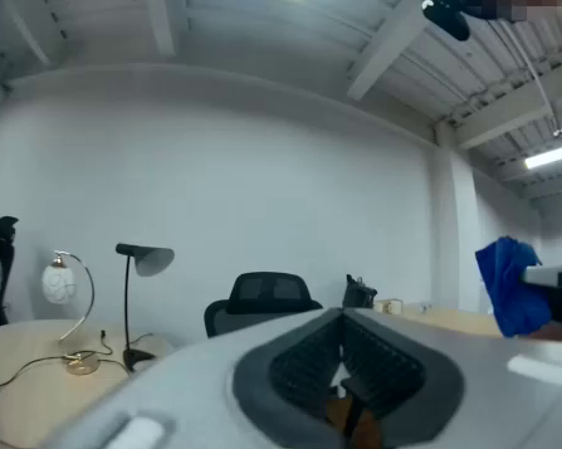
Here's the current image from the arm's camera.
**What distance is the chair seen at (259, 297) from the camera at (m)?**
0.73

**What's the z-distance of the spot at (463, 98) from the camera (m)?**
1.24

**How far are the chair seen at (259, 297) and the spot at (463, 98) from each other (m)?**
2.73

